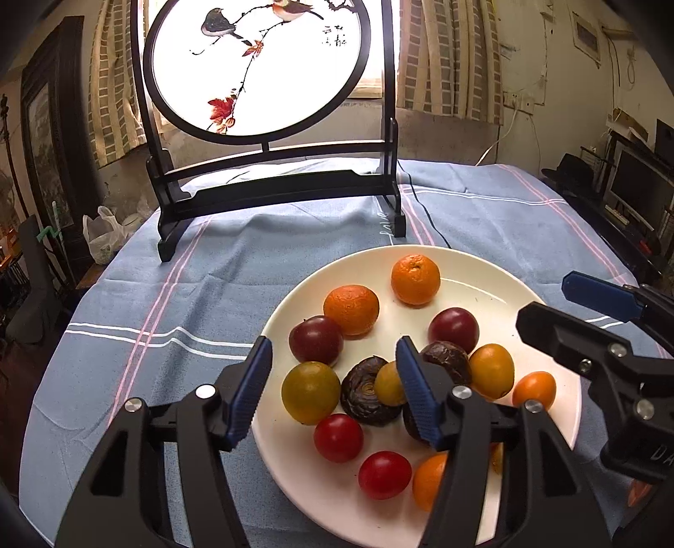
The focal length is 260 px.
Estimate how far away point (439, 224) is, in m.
0.346
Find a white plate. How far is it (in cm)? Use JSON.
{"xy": [324, 490], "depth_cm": 11.2}
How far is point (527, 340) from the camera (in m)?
0.085
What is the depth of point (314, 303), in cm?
21.5
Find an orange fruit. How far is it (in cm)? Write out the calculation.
Pixel: (352, 307)
Endpoints: (334, 289), (372, 327)
Size in pixels = √((372 − 334)² + (327 − 289)²) = 54 px
Actual size ≈ 4.2 cm
Depth = focal length × actual size / size in pixels = 260 × 4.2 / 54 = 20.2 cm
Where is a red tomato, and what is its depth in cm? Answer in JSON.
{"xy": [384, 474], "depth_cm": 10.6}
